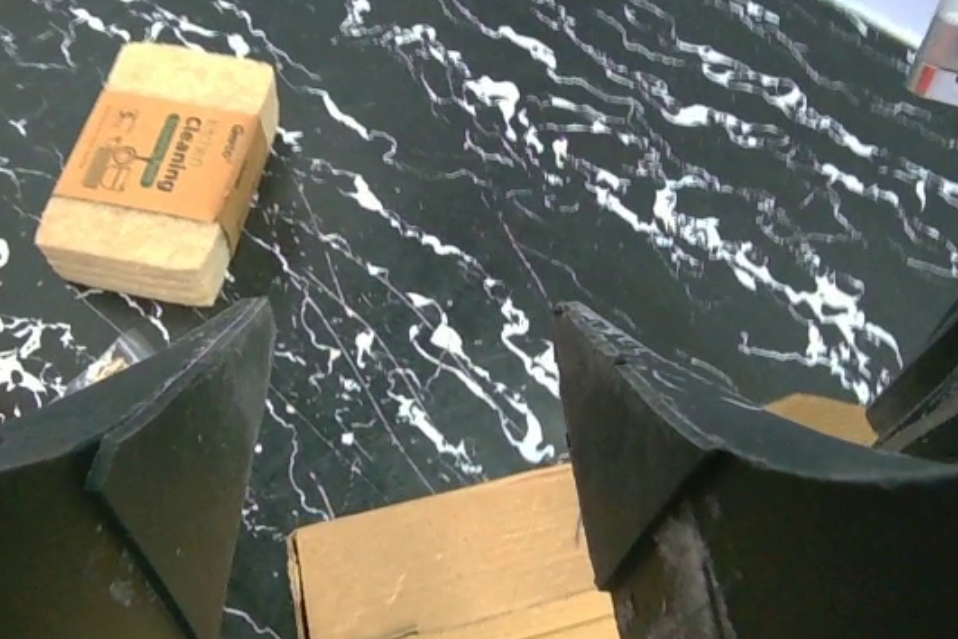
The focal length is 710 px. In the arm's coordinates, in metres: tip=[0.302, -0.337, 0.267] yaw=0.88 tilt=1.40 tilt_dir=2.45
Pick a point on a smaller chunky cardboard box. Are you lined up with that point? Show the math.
Smaller chunky cardboard box: at (479, 569)
Going straight down, the gripper lands at: (400, 509)
Offset right in the image ~ 0.030 m
Offset up in the image ~ -0.035 m
Image right, in the arm's axes = (cos(yaw), sin(yaw)) = (cos(0.88), sin(0.88)) = (0.637, 0.771)
Image up, in the arm's axes = (-sin(yaw), cos(yaw)) = (-0.771, 0.637)
Move = offset right * image right + offset up * image up = 0.030 * (0.637, 0.771) + (-0.035) * (-0.771, 0.637) = (0.046, 0.001) m
Target = tip + move = (0.302, -0.337) + (0.046, 0.001) = (0.348, -0.336) m
Distance to move = sqrt(0.046**2 + 0.001**2) = 0.046 m
Lined up (within 0.02 m)? 0.046 >= 0.02, so no
